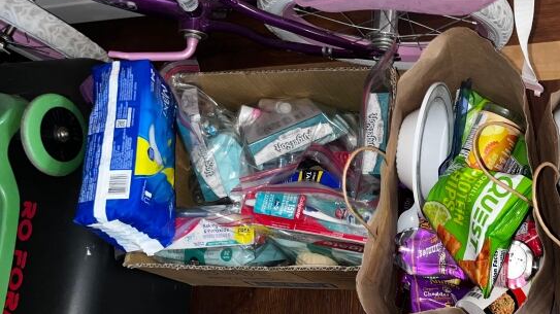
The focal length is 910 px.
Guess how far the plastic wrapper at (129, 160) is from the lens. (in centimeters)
It's 87.7 cm away.
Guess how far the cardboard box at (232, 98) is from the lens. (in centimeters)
It's 103.9 cm away.
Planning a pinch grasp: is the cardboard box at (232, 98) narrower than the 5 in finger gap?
Nope.
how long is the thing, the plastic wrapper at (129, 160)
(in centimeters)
I'd say 18.5 cm.
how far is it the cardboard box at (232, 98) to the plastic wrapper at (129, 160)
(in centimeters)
It's about 19.0 cm.
